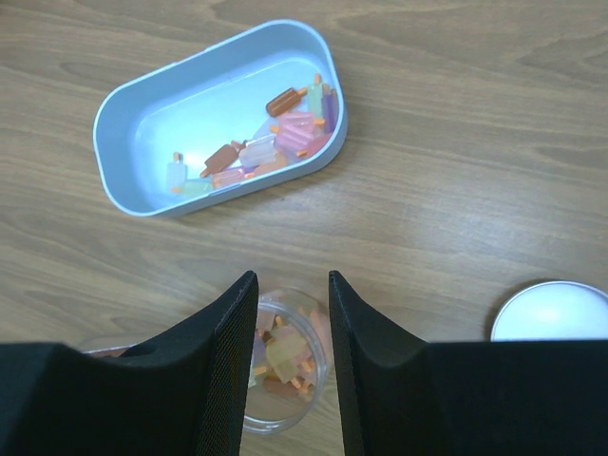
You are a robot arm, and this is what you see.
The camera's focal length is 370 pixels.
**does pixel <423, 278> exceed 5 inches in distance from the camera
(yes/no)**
yes

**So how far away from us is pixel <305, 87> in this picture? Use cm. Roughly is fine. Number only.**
28

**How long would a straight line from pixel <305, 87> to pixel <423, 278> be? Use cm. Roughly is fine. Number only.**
17

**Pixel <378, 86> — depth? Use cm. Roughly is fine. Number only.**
28

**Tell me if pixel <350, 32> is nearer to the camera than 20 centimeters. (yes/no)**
no

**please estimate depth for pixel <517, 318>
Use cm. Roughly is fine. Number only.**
25

